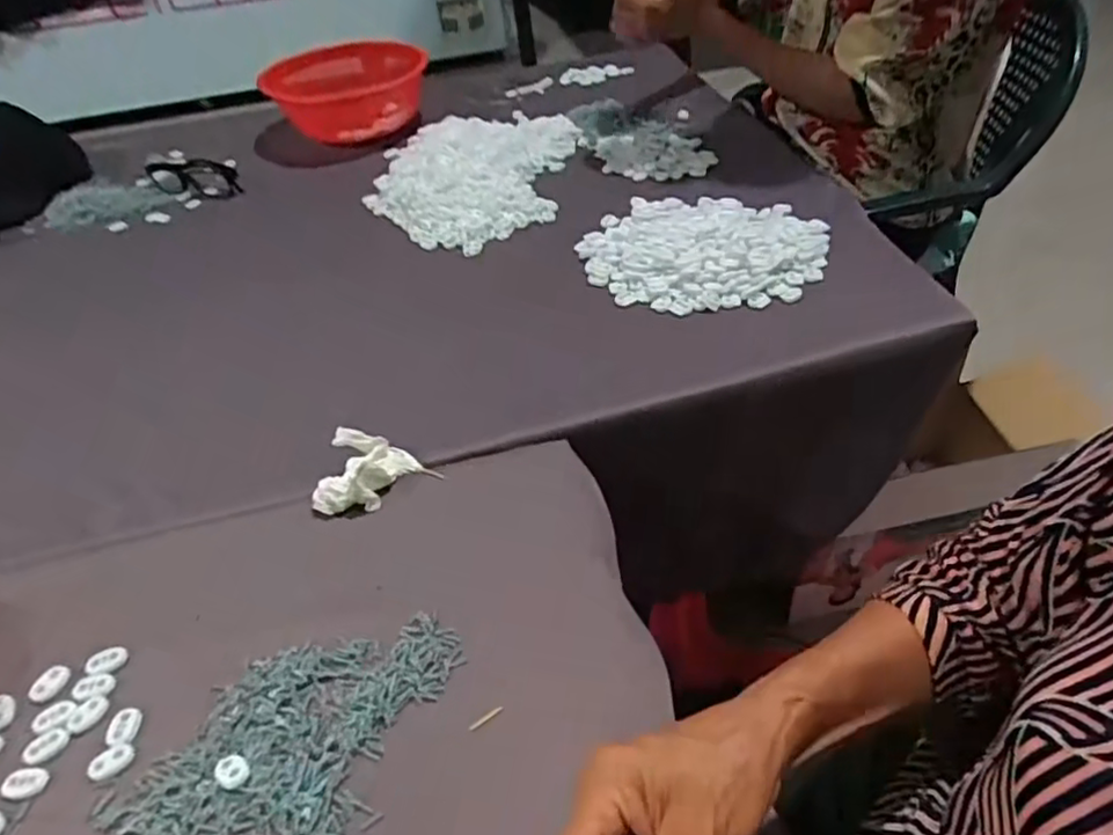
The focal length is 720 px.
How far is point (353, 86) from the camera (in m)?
1.046
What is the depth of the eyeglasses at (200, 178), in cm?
94.9
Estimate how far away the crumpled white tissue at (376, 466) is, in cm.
54.6
